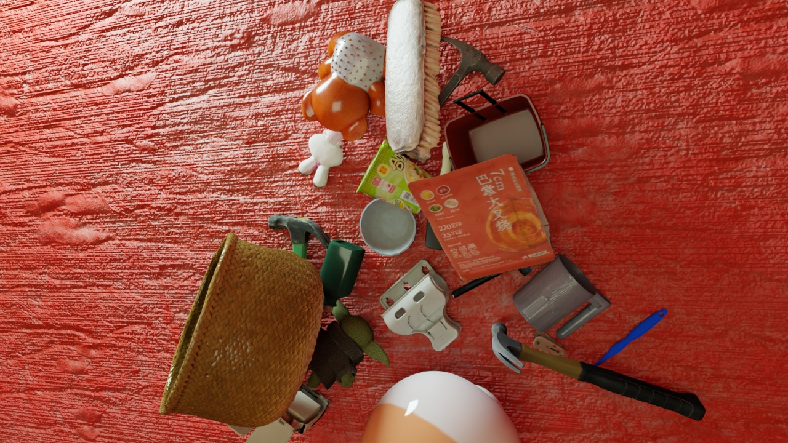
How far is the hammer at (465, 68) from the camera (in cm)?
97.4
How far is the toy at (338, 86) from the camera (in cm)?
98.3
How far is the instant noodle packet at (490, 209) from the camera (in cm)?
86.3
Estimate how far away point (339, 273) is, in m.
1.012
